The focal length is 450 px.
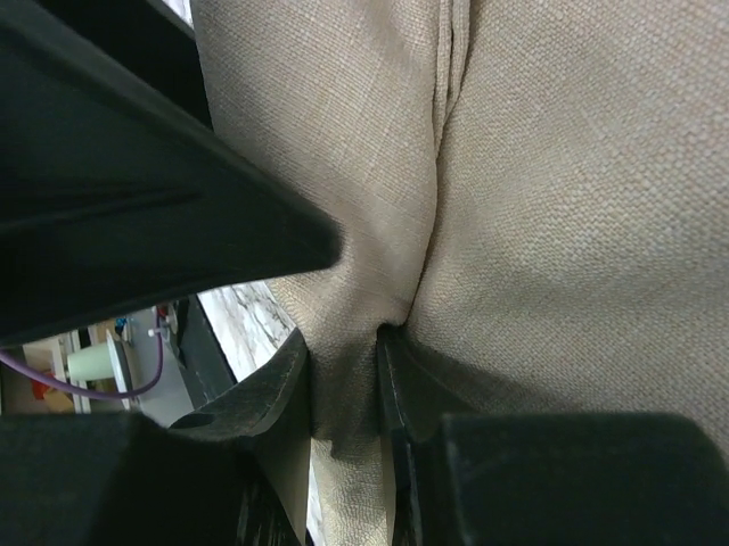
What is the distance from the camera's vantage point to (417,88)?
0.11 meters

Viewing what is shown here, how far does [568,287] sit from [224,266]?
7.5 centimetres

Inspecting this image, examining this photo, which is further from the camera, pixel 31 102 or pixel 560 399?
pixel 560 399

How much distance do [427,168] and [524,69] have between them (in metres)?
0.03

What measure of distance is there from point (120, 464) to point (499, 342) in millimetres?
90

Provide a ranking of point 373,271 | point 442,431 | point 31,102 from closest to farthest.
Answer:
point 442,431 < point 31,102 < point 373,271

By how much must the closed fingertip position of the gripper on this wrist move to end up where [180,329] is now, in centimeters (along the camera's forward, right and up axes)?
(27.2, -17.1, -3.1)

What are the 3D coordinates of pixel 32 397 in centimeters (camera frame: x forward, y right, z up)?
(208.2, -158.0, -57.7)

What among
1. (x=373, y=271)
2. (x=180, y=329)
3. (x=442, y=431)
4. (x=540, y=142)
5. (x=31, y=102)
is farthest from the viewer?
(x=180, y=329)

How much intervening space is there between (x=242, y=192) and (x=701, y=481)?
85 mm

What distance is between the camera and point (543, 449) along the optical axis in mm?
32

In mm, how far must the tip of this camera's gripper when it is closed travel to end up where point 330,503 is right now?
58

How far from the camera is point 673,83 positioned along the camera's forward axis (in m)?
0.07

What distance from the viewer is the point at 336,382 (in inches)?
5.02

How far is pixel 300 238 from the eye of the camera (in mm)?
103

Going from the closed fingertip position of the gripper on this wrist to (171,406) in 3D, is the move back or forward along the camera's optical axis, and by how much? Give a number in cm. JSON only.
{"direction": "forward", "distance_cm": 40.3}

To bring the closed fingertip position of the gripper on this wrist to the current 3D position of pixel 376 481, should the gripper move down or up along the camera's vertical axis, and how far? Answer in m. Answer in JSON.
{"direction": "down", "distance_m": 0.046}

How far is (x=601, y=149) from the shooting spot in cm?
8.3

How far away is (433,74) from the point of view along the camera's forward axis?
0.354 feet

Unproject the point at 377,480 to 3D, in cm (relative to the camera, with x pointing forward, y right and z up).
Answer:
(14.0, 0.3, -6.5)

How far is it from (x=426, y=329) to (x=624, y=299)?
57 mm

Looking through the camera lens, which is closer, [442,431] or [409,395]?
[442,431]

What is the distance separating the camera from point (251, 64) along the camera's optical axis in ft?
0.35

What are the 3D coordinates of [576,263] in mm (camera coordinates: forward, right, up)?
(89, 42, 2)

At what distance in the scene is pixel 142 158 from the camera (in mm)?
83

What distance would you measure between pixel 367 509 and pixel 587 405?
0.271 ft
